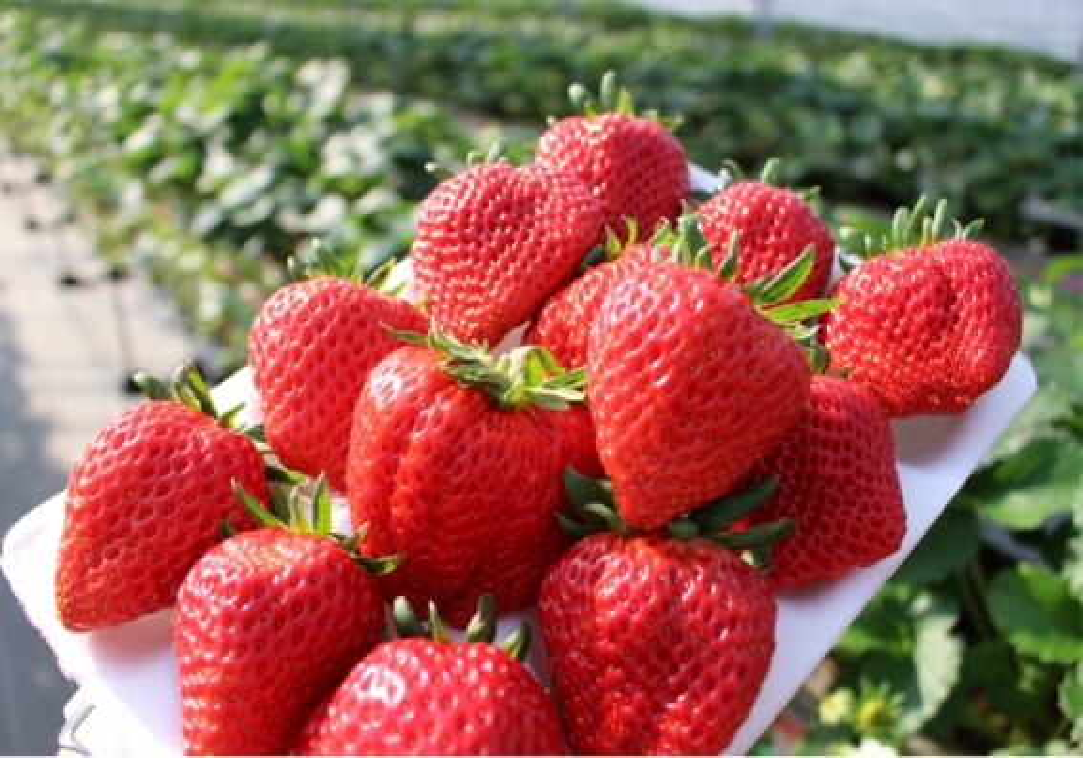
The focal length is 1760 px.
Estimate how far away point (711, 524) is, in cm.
31.9
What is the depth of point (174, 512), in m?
0.334
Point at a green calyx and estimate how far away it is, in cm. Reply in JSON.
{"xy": [682, 527], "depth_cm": 31.2}
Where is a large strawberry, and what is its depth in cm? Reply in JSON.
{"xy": [692, 380], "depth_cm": 30.7}
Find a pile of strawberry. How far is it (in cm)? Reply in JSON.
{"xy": [537, 459], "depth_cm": 32.2}
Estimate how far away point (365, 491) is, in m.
0.327
